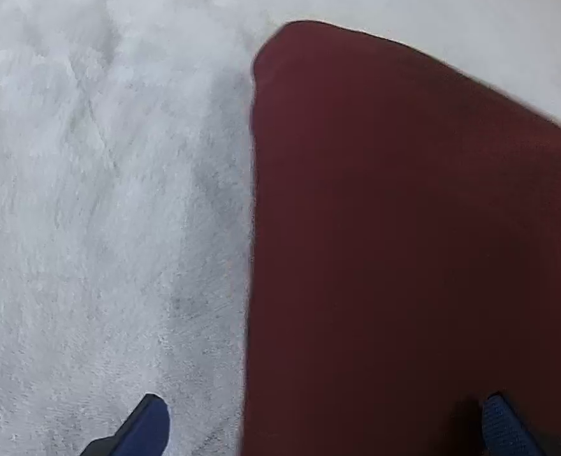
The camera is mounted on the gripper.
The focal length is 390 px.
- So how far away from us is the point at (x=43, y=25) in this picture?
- It's 20.6 cm away.
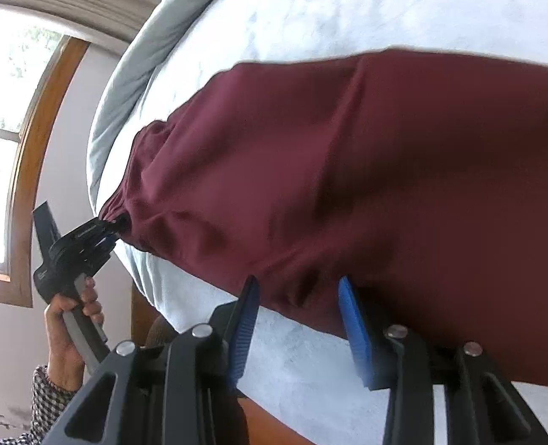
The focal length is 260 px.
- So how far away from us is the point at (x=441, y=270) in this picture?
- It's 10.9 cm away.
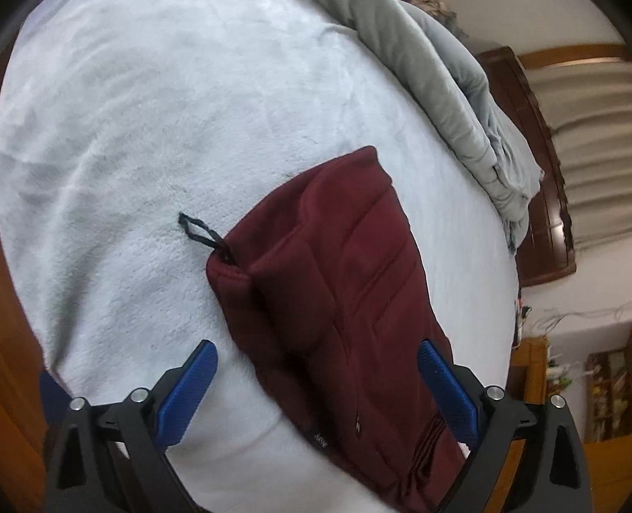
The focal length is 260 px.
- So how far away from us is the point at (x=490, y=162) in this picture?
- It's 69.5 cm away.
